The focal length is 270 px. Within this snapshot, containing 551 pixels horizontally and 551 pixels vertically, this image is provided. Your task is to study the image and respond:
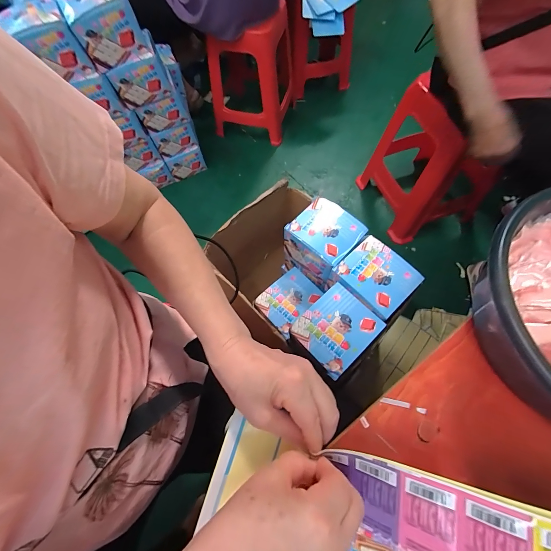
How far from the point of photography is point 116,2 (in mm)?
734

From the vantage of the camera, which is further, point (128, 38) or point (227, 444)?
point (128, 38)

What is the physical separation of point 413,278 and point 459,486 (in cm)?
49.3

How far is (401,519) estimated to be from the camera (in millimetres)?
221

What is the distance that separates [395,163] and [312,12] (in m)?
0.720

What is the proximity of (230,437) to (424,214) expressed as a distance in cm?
104.7

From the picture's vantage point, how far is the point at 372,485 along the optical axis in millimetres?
236

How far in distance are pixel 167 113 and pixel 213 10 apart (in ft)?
1.494

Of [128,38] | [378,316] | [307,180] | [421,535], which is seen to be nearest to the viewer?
[421,535]

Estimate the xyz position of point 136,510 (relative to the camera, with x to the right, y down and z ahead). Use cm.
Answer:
(-14.6, 24.7, 28.8)

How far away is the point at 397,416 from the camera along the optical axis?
0.288 m

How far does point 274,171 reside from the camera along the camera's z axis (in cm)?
131.9

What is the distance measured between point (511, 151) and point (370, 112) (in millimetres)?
1120

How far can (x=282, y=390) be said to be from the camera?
23.3 centimetres

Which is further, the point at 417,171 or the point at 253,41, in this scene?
the point at 417,171

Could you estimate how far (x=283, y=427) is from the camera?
251mm

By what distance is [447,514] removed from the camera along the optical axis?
0.206 m

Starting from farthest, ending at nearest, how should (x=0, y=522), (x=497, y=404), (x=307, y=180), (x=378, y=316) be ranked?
(x=307, y=180)
(x=378, y=316)
(x=497, y=404)
(x=0, y=522)

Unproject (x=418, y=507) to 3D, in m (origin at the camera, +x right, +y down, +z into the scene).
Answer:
(0.113, 0.182, 0.216)

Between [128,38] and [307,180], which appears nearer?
[128,38]

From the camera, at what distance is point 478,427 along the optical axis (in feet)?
0.912

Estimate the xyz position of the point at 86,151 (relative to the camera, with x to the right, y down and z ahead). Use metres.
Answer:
(-0.142, -0.093, 0.202)

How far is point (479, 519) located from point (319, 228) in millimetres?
590
